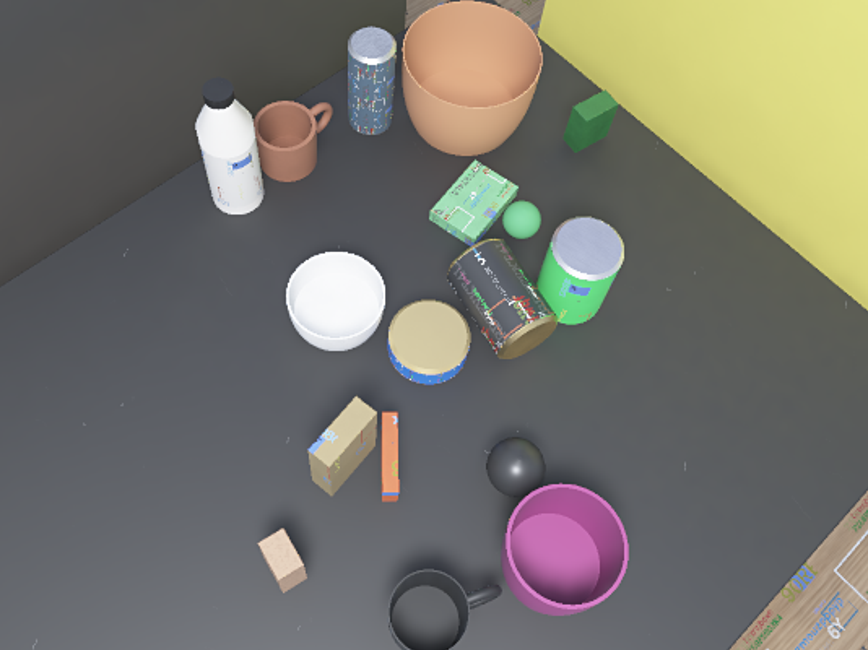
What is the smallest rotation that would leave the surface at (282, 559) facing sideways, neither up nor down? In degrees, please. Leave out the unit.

90

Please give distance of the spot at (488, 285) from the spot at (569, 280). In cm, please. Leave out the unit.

8.2

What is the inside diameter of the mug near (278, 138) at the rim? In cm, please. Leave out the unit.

6.0

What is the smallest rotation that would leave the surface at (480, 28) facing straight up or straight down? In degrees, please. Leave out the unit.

86

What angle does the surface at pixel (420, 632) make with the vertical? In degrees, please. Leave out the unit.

90

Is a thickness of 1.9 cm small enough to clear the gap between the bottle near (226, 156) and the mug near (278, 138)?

No.

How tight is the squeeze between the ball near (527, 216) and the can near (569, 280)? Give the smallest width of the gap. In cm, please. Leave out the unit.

3.9

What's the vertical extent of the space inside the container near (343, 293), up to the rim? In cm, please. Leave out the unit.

3.6

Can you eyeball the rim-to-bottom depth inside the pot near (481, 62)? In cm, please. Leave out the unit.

10.2

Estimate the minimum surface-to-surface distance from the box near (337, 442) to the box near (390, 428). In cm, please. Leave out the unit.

0.6

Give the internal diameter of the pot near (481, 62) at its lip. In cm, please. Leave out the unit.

15.5

